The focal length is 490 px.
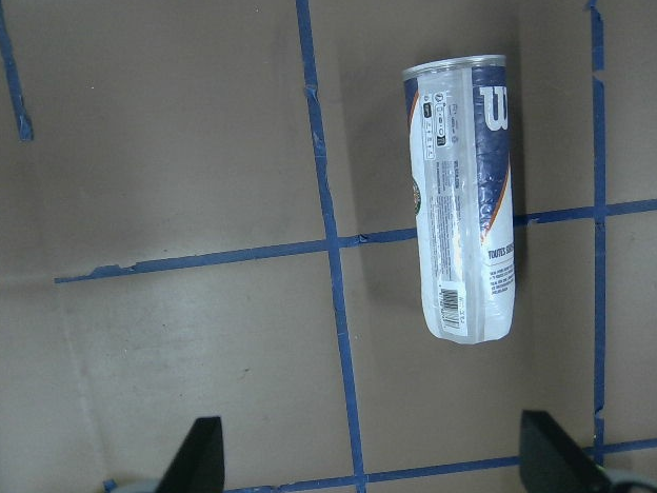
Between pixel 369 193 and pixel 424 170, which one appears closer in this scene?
pixel 424 170

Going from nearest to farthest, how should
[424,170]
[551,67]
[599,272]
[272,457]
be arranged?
[424,170]
[551,67]
[599,272]
[272,457]

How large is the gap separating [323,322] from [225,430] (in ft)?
0.472

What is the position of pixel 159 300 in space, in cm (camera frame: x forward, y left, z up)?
(44.1, 15.2, -4.9)

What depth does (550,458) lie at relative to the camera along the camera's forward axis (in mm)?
125

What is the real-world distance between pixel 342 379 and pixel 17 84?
1.237 feet

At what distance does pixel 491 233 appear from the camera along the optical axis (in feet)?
1.173

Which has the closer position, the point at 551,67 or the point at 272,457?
the point at 551,67

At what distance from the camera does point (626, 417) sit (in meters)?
0.468

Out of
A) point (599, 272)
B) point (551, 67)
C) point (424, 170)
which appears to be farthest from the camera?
point (599, 272)

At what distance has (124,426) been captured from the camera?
1.534 ft

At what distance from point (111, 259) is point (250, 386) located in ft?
0.558

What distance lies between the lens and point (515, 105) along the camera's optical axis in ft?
1.335

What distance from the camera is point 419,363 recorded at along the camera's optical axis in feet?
1.494

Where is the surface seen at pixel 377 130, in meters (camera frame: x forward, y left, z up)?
(0.410, -0.041, 0.098)

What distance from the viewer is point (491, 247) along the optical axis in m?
0.359

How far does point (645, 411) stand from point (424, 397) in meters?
0.218

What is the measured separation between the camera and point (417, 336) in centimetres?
45.0

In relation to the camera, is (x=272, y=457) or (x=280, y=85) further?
(x=272, y=457)

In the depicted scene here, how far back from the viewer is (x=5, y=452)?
47.3 cm

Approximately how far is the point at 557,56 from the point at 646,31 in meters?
0.076

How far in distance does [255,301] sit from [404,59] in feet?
0.803

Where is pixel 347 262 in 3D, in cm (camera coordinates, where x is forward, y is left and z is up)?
(43.4, -1.7, -1.5)
